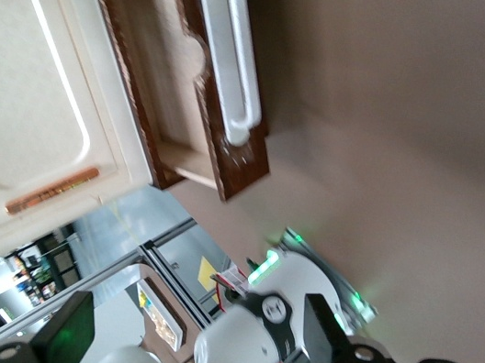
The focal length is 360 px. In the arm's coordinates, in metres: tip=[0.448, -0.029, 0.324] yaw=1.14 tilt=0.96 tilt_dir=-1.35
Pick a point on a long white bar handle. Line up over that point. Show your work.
Long white bar handle: at (241, 3)
Going straight down, the gripper lands at: (470, 74)
Offset right in the image ≈ -0.160 m
Offset up in the image ≈ 0.058 m
Image right, in the arm's axes = (cos(yaw), sin(yaw)) = (cos(1.14), sin(1.14)) = (0.418, 0.909)
Image up, in the arm's axes = (-sin(yaw), cos(yaw)) = (-0.909, 0.418)
Move = offset right × image right + offset up × image up = -0.160 × (0.418, 0.909) + 0.058 × (-0.909, 0.418) = (-0.120, -0.121) m
New position = tip + move = (0.448, -0.029) + (-0.120, -0.121) = (0.328, -0.150) m
Distance to move = √((-0.120)² + (-0.121)²) = 0.170 m
Lined up already (within 0.02 m)? 0.170 ≥ 0.02, so no
